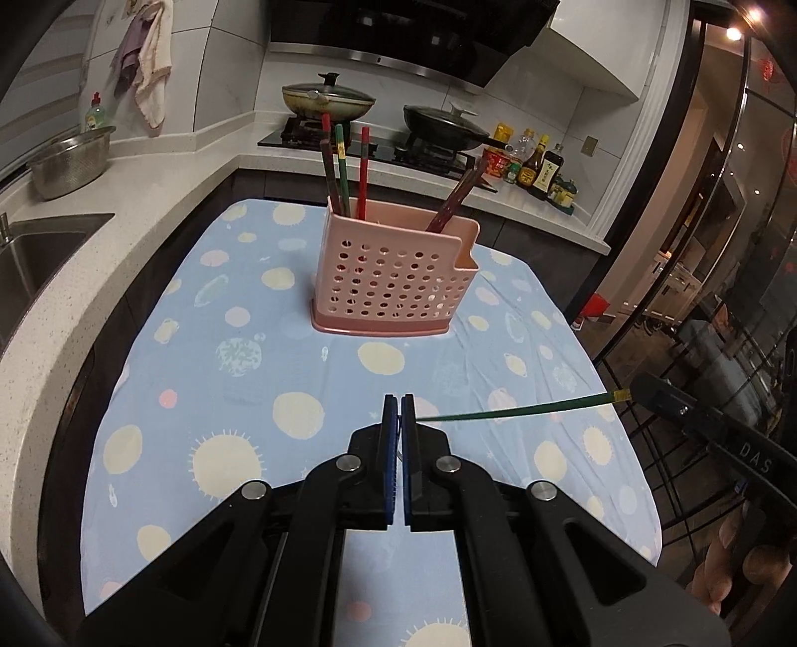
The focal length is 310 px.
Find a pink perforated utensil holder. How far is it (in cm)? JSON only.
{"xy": [388, 277], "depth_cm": 32.2}
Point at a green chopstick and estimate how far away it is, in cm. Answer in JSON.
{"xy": [338, 129], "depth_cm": 26.8}
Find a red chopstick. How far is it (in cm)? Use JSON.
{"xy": [366, 131], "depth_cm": 27.9}
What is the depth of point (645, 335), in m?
2.568
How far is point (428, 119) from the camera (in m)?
0.837
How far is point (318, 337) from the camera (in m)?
0.345
